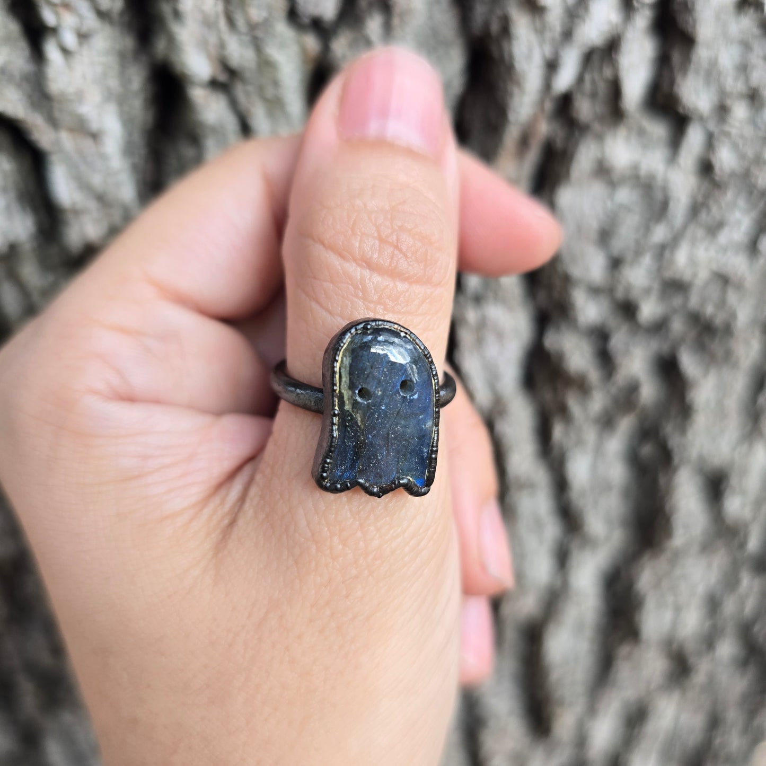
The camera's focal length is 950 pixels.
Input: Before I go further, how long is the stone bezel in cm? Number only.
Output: 2.0
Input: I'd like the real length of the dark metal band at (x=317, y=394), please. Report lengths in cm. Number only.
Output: 2.1
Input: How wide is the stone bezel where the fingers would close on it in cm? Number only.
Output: 1.3
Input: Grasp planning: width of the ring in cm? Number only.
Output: 2.0
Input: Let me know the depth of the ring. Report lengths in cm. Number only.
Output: 10.8
